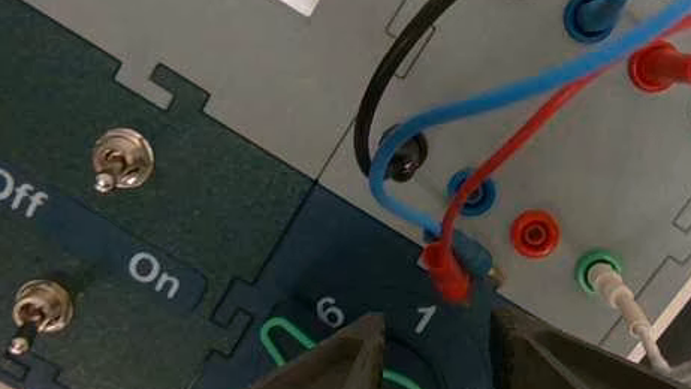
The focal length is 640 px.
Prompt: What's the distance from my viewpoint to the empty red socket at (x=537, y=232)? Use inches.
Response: 7.3

